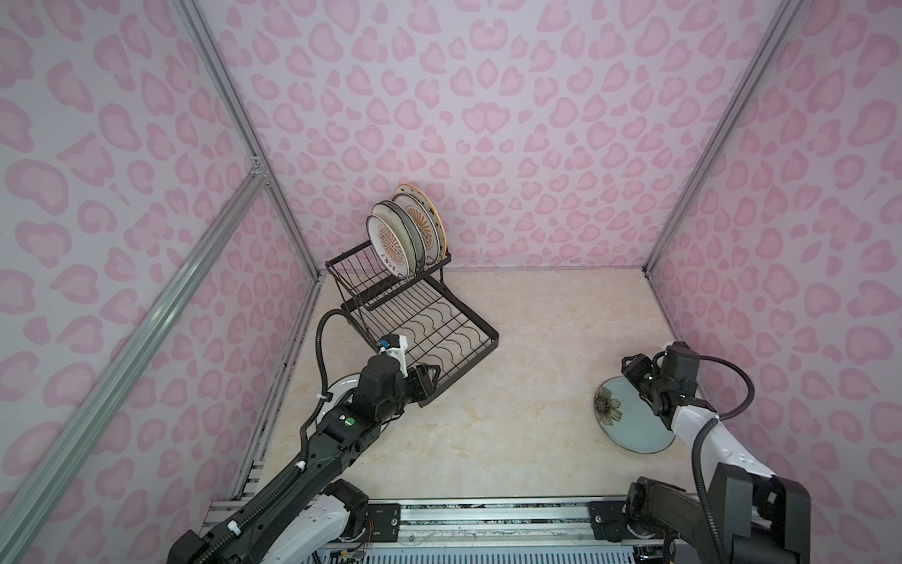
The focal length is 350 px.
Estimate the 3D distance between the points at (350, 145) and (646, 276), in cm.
104.6
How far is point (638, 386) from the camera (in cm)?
79.8
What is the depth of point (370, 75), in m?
0.817
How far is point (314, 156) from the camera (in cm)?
95.1
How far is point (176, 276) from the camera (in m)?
0.679
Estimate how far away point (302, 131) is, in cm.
90.1
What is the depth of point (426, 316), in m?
1.083
